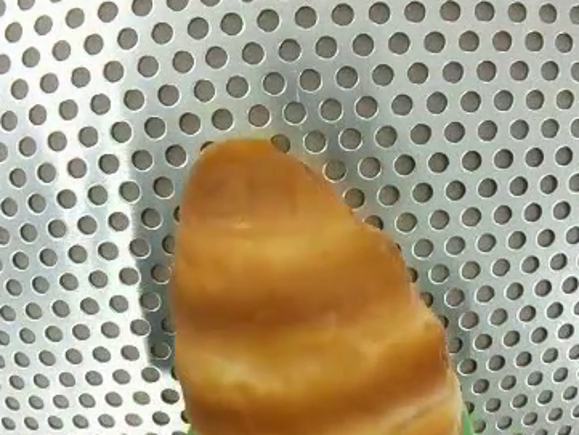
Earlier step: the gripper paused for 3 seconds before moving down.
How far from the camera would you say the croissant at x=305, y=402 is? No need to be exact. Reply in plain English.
The picture puts the croissant at x=305, y=402 at a depth of 4 inches.
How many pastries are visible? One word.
One
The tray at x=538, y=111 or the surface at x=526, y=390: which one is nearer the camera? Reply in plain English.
Of the surface at x=526, y=390 and the tray at x=538, y=111, the one nearer the lens is the tray at x=538, y=111.
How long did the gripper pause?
3 seconds
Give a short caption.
Croissant over perforated metal
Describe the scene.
A golden-brown, ridged pastry that looks like a croissant is seen up close. Behind it is a shiny silver metal surface covered in round holes. Small bits of green show at the bottom edge.
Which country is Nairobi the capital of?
Kenya
